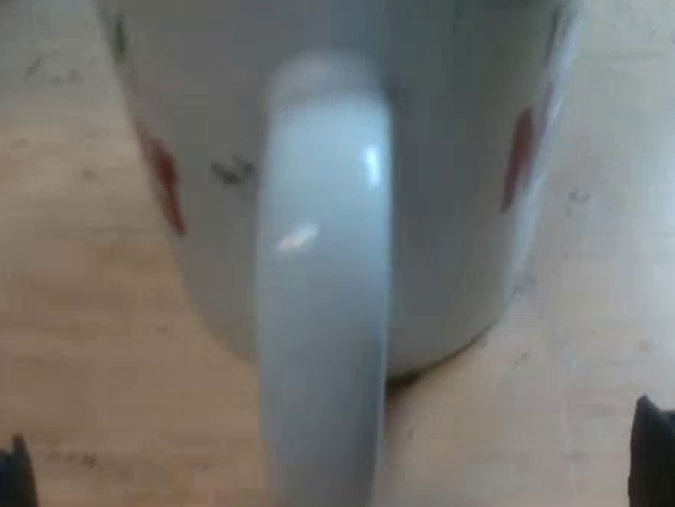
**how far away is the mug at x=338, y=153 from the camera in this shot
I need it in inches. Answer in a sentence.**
Along the camera's viewing axis, the mug at x=338, y=153 is 5 in out.

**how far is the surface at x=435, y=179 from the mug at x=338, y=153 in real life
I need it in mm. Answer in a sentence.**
distance from the mug at x=338, y=153 to the surface at x=435, y=179 is roughly 33 mm

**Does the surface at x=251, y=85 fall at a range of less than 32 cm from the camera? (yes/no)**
yes

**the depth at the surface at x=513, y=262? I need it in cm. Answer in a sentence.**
The distance between the lens and the surface at x=513, y=262 is 19 cm.

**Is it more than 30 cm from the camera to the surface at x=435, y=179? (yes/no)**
no

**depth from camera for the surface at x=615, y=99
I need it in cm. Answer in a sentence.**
Seen from the camera, the surface at x=615, y=99 lies at a depth of 23 cm.

